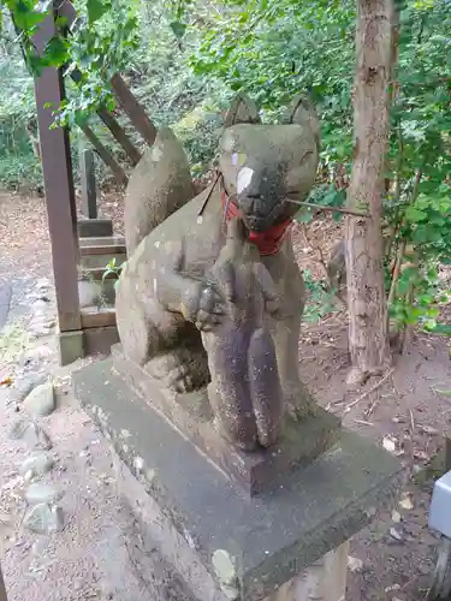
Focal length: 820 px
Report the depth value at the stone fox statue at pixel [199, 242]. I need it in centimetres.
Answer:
Approx. 165.5cm
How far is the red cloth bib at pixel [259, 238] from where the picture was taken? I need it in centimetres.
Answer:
Approx. 154.3cm
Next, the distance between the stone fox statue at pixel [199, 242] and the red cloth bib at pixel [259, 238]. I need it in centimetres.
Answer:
Approx. 16.3cm
